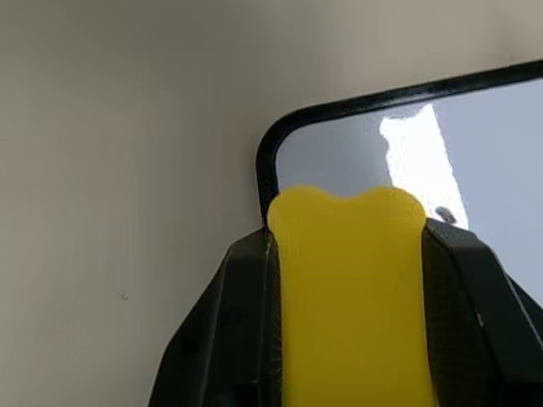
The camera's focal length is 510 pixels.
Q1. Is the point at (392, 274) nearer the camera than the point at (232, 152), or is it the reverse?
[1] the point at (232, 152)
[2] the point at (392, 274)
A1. 2

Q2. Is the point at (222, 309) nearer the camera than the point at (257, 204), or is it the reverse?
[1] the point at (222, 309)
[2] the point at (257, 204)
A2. 1

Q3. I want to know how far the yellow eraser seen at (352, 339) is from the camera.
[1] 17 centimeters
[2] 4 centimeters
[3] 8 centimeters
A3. 3

